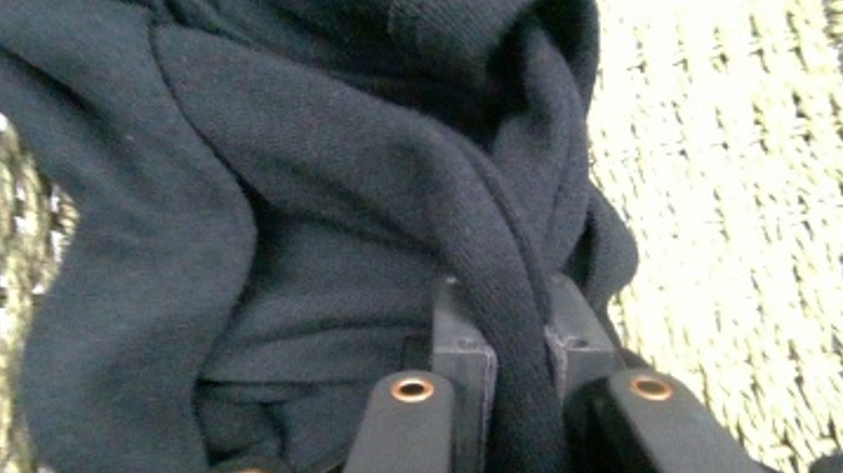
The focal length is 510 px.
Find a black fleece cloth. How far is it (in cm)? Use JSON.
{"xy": [307, 149], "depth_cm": 9.6}
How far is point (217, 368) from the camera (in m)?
0.111
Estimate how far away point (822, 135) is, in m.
0.156
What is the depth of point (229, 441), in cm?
11.4
